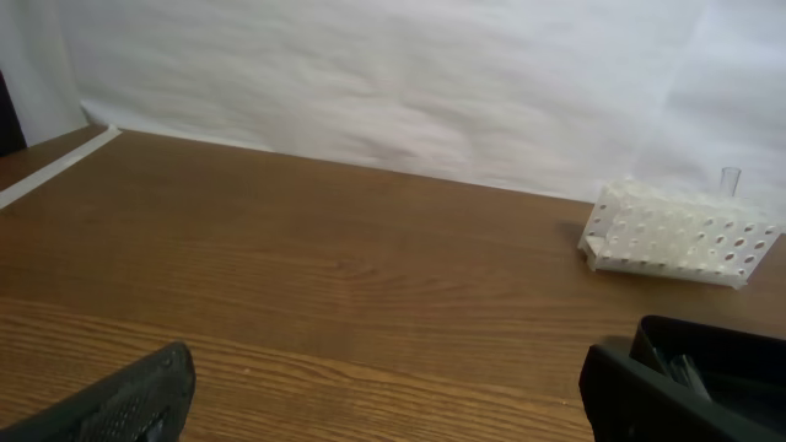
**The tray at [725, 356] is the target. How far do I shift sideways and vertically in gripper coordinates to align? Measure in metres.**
0.269 m right; 0.170 m down.

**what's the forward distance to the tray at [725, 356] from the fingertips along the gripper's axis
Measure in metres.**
0.188 m.

